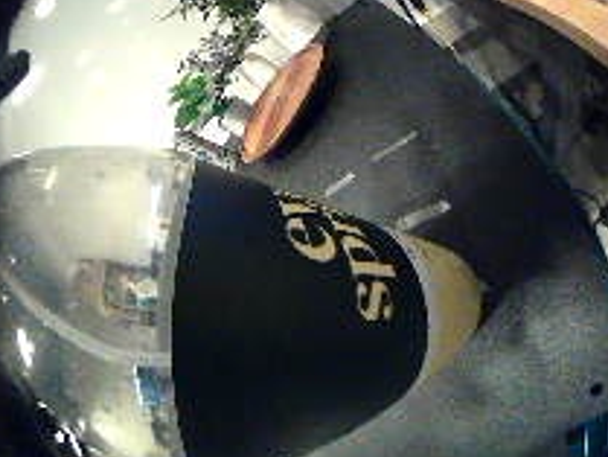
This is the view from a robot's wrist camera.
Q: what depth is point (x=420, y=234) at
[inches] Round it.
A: 6 inches
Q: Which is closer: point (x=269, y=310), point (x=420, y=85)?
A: point (x=269, y=310)
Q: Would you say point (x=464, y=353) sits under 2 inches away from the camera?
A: nope
